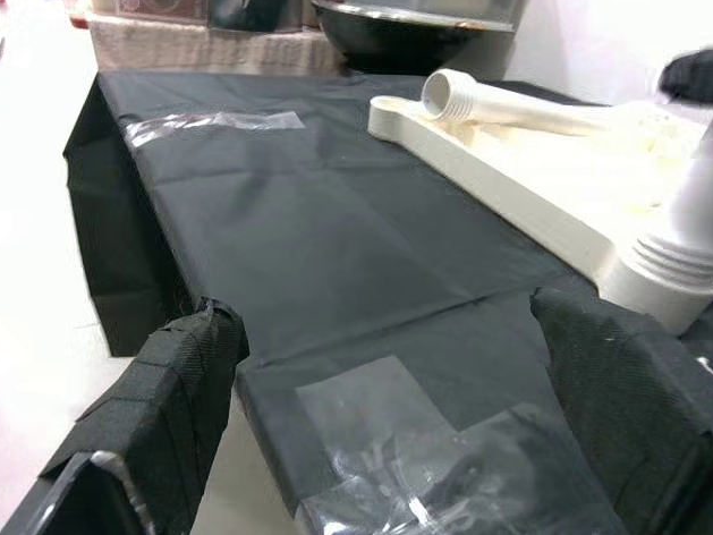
### is the spot at pixel (452, 510) more distant from the lens than the spot at pixel (261, 383)
no

### Work out whether the spot at pixel (202, 24) or the spot at pixel (328, 175) is the more distant one.
the spot at pixel (202, 24)

### checking depth order, the spot at pixel (133, 393) or the spot at pixel (191, 37) nearer the camera?
the spot at pixel (133, 393)

### If I drew a straight line from the spot at pixel (261, 383) to the spot at pixel (647, 387), how long would it be (centimeters)?
15.9 centimetres

### Let me know the depth of the spot at pixel (647, 387). I need it in centimeters.
6.9 centimetres

### distance the spot at pixel (452, 510) and the spot at pixel (328, 175)
I need it in centimeters.
27.7 centimetres

### How distant is the spot at pixel (133, 393) from the spot at pixel (191, 37) (centimeters)?
104.5 centimetres

